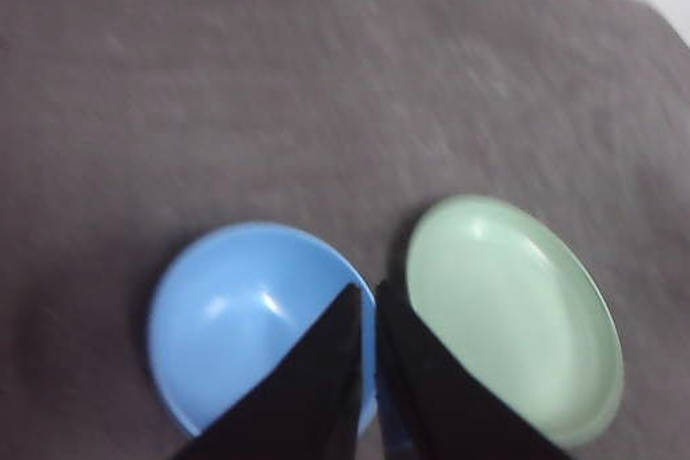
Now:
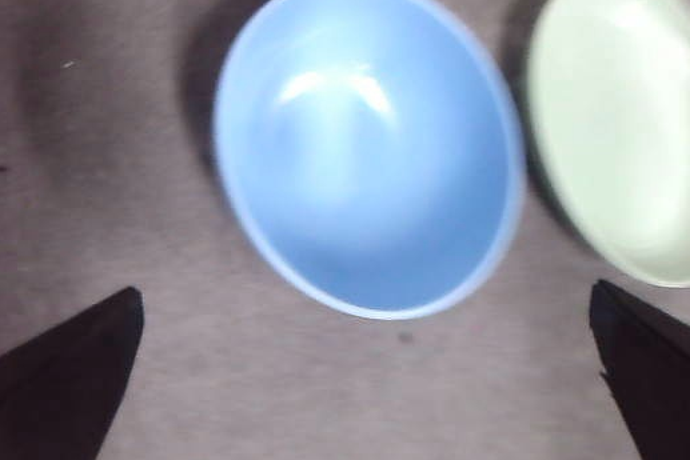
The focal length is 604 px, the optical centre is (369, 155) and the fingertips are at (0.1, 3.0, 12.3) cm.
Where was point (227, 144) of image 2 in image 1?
[159, 358]
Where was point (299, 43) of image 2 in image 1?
[218, 278]
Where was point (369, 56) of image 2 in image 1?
[273, 281]
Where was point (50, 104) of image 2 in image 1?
[35, 344]
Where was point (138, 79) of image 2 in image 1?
[99, 320]
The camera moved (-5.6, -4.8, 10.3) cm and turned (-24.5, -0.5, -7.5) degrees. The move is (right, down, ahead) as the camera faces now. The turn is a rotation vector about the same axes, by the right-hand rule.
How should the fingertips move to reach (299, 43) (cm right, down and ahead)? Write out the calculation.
Same point in image 1: (218, 278)
Lens distortion: small
With the camera's turn undone = (218, 278) rotated by (24.5, 0.5, 7.5) degrees = (224, -5)
Shift in x = 224 − 299 = -75 px
Pixels from centre = 224 − 369 = -145 px
Depth = (focal length × move right − pixels from centre × move ahead) / shift = (604 × (-5.6) − (-145) × 10.3) / (-75) = (-3382.4 − (-1493.5)) / (-75) = -1888.9 / (-75) = 25.2 cm
Right of the camera = (x − centre x) × depth / focal length = (299 − 369) × 25.2 / 604 = -2.9 cm
Down from the camera = (y − centre y) × depth / focal length = (43 − 155) × 25.2 / 604 = -4.7 cm
From the fingertips = (right, down, depth) − fingertips = (-2.9, -4.7, 25.2) − (0.1, 3.0, 12.3) = (-3.0, -7.7, 12.9) cm
If I closed now, would that point be between the fingertips? no
